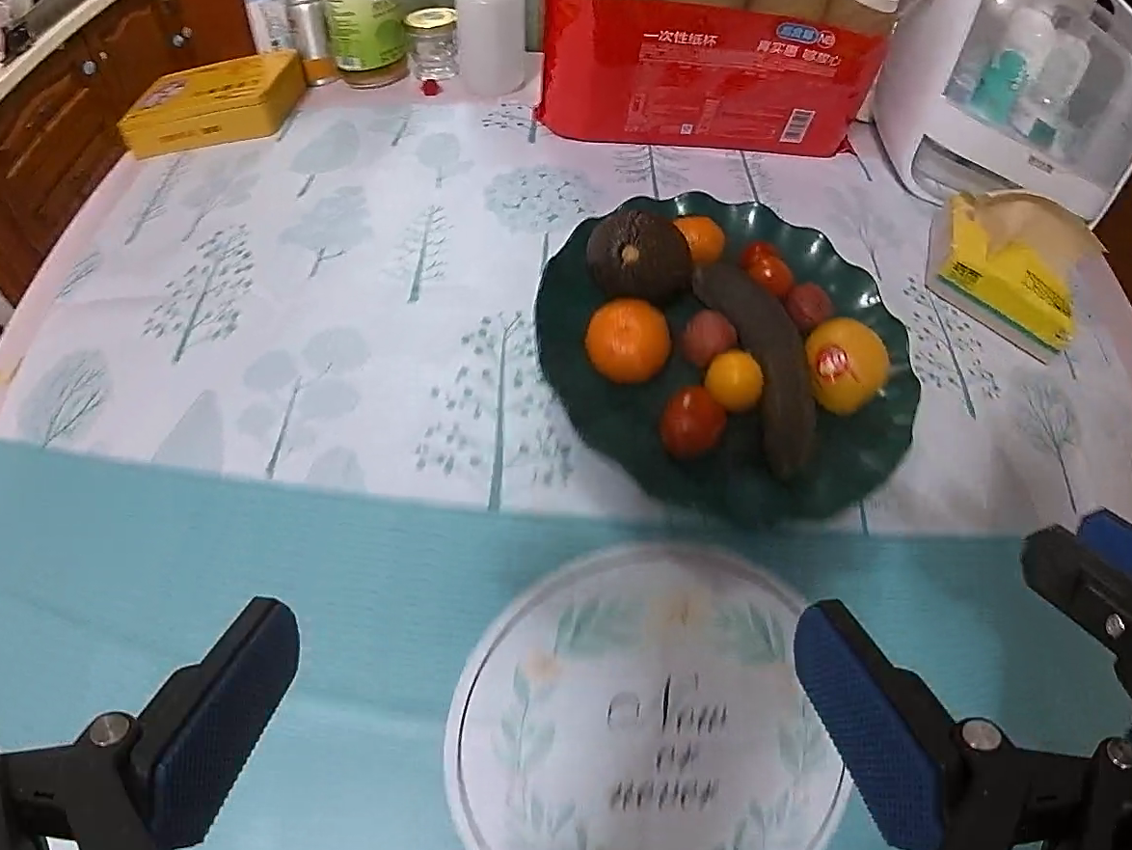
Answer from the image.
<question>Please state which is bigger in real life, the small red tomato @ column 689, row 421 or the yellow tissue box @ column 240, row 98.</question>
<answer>The yellow tissue box</answer>
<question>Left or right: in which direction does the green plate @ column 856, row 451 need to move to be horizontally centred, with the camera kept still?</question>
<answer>Left</answer>
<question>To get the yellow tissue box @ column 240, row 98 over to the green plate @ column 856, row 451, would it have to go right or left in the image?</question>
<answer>Right</answer>
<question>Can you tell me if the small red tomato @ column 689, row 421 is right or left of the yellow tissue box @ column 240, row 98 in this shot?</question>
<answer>Right</answer>
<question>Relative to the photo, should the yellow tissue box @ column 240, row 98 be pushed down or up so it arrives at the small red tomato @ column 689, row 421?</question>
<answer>Down</answer>
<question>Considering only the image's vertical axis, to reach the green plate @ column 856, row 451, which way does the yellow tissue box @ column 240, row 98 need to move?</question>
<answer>Down</answer>
